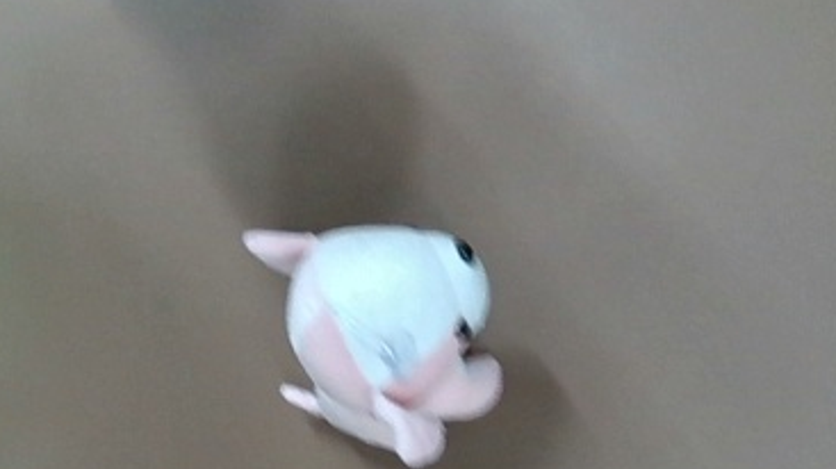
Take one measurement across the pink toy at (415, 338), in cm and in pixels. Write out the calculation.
Real span ≈ 10.2 cm
Endpoints: (297, 354), (482, 329)
Apparent span = sqrt((482 - 297)^2 + (354 - 329)^2) = 187 px
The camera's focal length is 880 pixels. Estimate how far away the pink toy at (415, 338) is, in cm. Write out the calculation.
Depth = focal length * real span / apparent span = 880 * 10.2 / 187 = 48.0 cm
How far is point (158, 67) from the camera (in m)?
0.748
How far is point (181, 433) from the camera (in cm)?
66.8
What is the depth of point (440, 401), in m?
0.544
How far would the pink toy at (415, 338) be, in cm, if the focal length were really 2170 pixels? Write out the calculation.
Depth = focal length * real span / apparent span = 2170 * 10.2 / 187 = 118.4 cm
